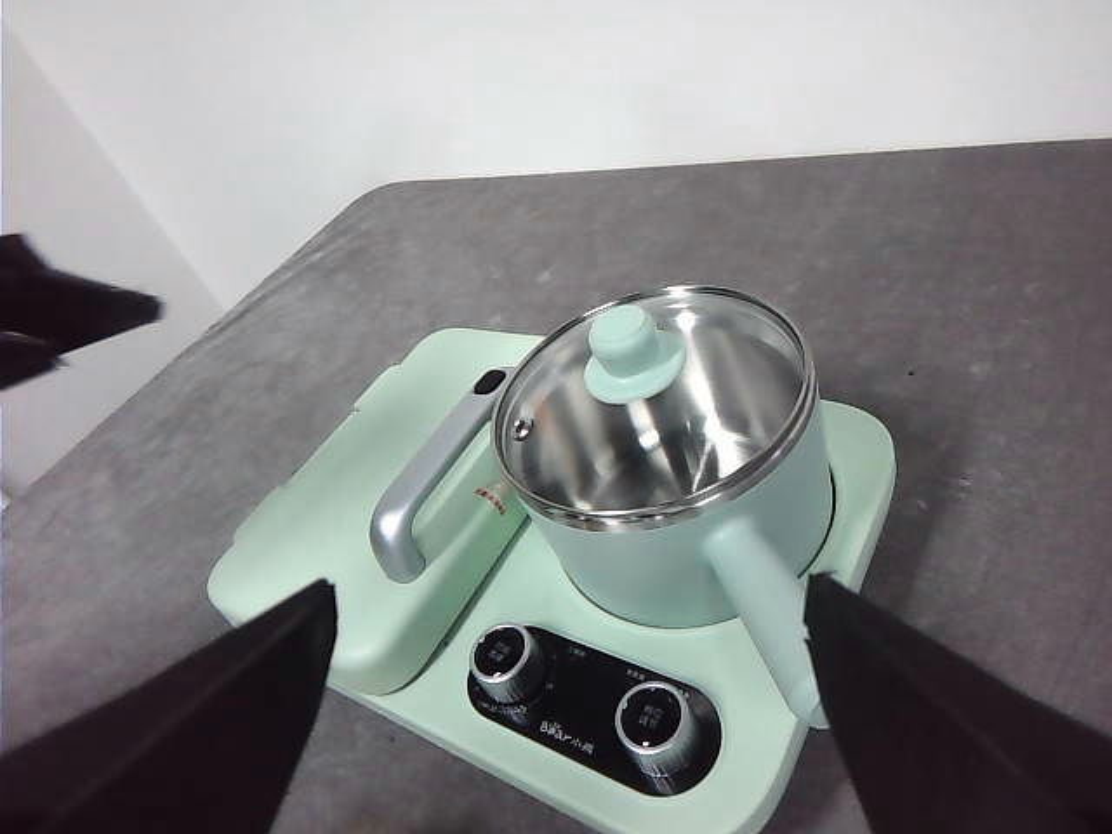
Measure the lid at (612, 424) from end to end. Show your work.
True size ~ 15.0 cm
Endpoints: (504, 471), (804, 342)
Apparent size = sqrt((804 - 504)**2 + (471 - 342)**2) = 327 px
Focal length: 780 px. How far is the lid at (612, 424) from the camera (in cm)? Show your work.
Distance from the camera = focal length * true size / apparent size = 780 * 15.0 / 327 = 35.8 cm
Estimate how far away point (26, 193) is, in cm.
122.9
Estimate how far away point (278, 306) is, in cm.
92.5
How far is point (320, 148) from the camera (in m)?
1.094
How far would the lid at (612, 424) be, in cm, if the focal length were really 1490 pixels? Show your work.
Distance from the camera = focal length * true size / apparent size = 1490 * 15.0 / 327 = 68.3 cm
